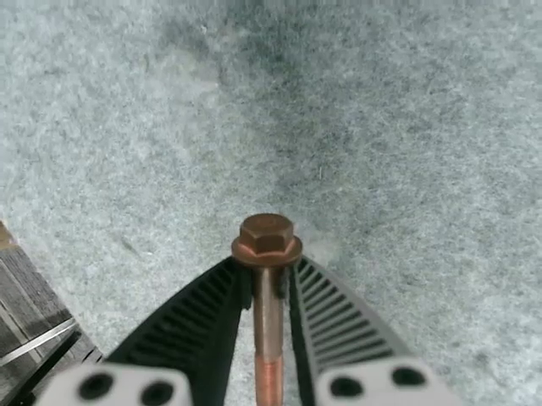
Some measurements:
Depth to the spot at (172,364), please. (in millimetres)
83
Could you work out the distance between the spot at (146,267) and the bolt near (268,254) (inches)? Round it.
4
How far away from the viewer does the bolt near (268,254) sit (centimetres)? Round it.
12
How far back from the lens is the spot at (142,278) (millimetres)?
209
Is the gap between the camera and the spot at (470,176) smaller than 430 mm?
yep
